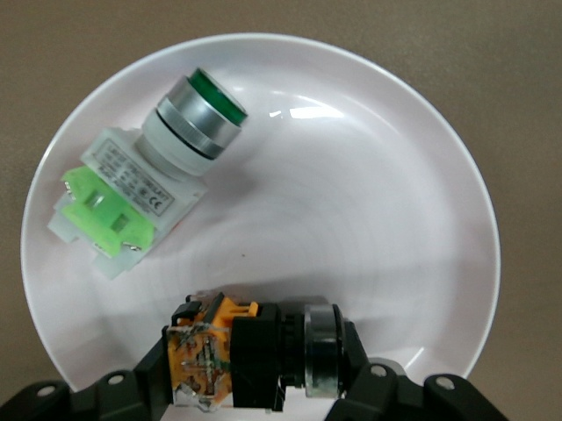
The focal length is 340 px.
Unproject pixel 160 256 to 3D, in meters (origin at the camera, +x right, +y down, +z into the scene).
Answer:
(-0.053, 0.019, 0.145)

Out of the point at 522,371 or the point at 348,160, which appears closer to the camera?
the point at 348,160

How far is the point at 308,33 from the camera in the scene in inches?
4.98

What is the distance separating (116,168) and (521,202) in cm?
15.4

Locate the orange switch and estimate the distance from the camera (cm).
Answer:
[238,354], 12.1 cm

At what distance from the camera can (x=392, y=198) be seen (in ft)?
0.442

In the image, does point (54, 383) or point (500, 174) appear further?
point (500, 174)

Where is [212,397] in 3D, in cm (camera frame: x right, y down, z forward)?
(-2.6, 6.9, 12.4)

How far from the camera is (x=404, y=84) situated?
11.2cm

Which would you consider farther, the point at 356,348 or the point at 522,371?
the point at 522,371

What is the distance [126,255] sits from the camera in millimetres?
123

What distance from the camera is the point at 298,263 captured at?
0.144m

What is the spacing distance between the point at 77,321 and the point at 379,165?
0.143 meters

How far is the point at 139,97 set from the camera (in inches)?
4.76

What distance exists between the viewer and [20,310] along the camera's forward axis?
0.157m

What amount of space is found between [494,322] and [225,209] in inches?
5.03

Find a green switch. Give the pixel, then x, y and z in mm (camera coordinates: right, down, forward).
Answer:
[149, 181], at (-44, -10, 111)

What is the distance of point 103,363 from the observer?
0.499ft

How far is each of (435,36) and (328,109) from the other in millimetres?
48
